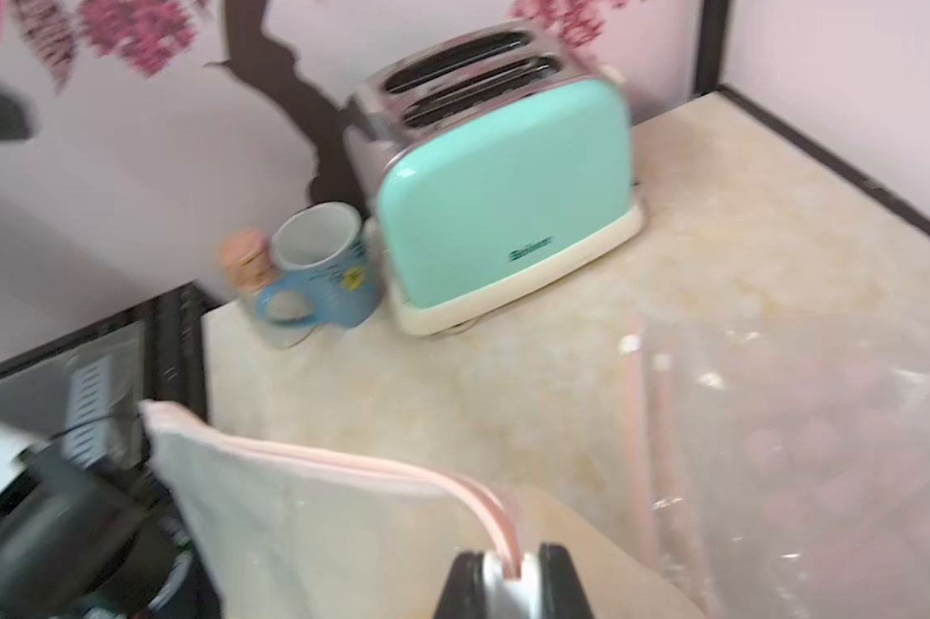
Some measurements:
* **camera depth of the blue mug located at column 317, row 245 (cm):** 53.3
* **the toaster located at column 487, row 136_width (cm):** 23.7
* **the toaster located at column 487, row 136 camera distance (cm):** 44.3
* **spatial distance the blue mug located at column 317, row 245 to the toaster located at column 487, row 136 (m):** 0.206
